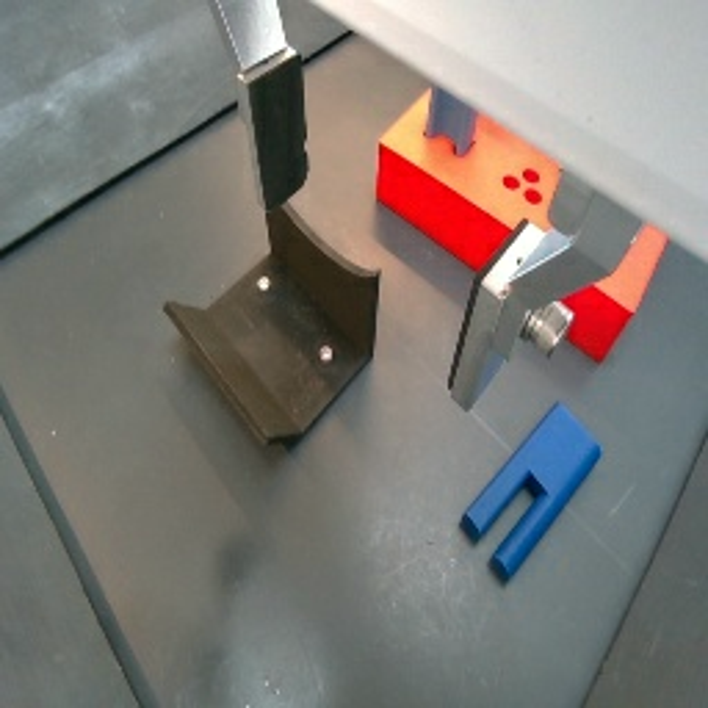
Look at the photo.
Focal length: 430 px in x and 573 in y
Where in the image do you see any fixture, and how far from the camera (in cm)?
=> (280,338), 34 centimetres
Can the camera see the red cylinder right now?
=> no
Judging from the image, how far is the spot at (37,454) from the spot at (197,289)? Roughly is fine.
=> About 15 centimetres apart.
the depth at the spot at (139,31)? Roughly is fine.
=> Maybe 44 centimetres.
